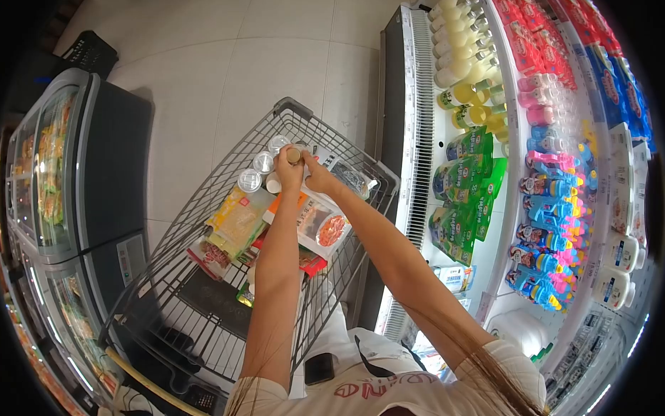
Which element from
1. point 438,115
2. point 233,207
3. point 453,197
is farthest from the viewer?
point 438,115

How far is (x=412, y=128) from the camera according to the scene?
785 millimetres

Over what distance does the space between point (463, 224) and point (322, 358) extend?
59.3cm

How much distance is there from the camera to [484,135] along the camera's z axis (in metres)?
0.611

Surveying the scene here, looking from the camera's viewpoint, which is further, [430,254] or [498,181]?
[430,254]

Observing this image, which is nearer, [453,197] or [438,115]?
[453,197]

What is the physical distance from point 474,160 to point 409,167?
10.14 inches

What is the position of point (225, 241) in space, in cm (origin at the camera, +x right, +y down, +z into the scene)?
(-32.2, 9.9, 60.0)

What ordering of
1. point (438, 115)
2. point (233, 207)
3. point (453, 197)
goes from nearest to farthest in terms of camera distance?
point (233, 207) < point (453, 197) < point (438, 115)

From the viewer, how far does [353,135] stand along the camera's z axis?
1.214m

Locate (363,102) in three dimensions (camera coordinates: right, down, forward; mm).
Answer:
(185, -622, 1185)

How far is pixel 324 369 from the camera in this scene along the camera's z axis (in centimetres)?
43.7

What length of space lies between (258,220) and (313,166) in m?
0.266

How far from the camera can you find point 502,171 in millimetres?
661

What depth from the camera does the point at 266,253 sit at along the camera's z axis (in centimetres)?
36.6

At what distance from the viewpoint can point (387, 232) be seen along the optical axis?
13.42 inches

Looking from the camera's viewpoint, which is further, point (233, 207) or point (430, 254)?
point (430, 254)

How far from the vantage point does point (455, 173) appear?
2.251 feet

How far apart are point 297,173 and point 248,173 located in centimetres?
17.1

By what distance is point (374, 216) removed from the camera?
14.70 inches

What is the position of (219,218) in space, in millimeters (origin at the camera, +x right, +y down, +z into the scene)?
(-339, 31, 600)

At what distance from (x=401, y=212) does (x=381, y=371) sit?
0.580m

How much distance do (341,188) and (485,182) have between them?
24.43 inches
